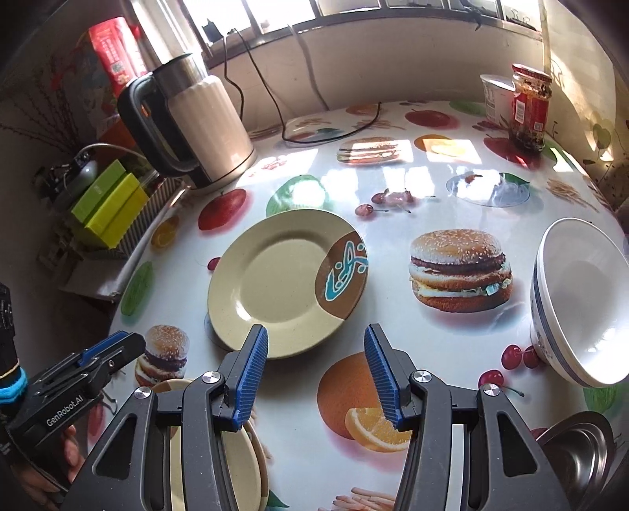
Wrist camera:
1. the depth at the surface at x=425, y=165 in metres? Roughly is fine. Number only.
0.26
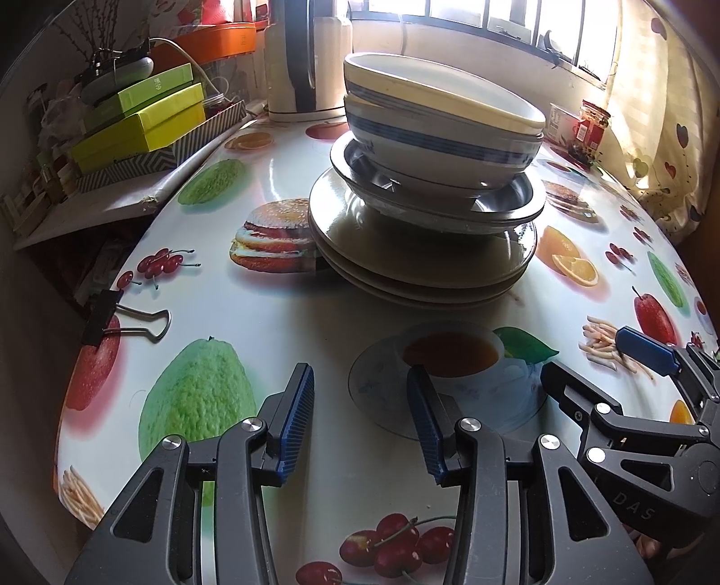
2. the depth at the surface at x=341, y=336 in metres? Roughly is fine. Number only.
0.14
